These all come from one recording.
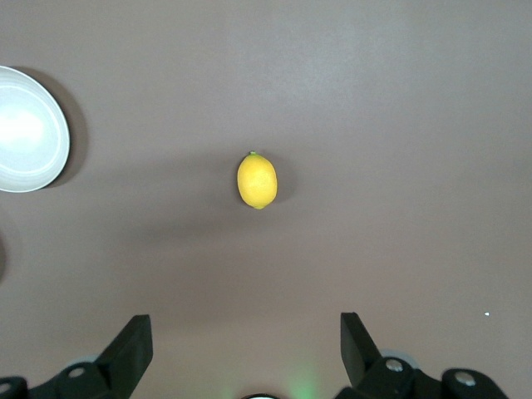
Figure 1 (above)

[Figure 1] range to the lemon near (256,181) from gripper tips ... 0.344 m
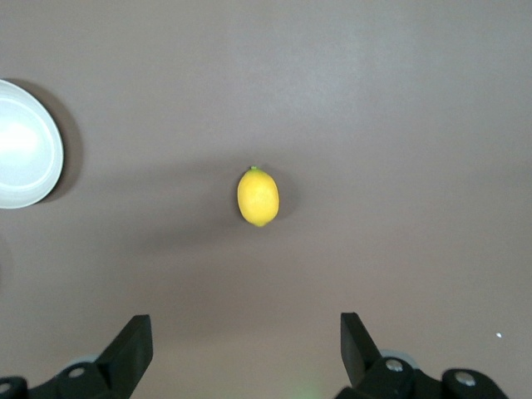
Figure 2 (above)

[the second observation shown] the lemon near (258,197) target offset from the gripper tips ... Right 0.000 m; up 0.028 m; forward 0.315 m
